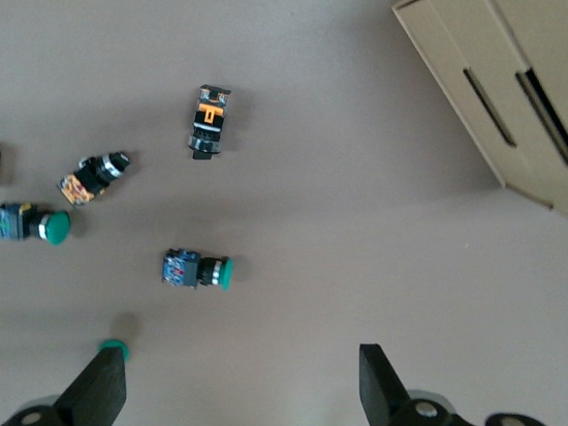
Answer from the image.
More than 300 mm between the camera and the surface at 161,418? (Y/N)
Y
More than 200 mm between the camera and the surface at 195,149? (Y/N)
Y
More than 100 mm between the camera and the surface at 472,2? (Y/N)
Y
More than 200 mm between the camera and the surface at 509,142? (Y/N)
Y
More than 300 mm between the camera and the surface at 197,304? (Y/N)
Y
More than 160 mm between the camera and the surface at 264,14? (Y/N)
Y
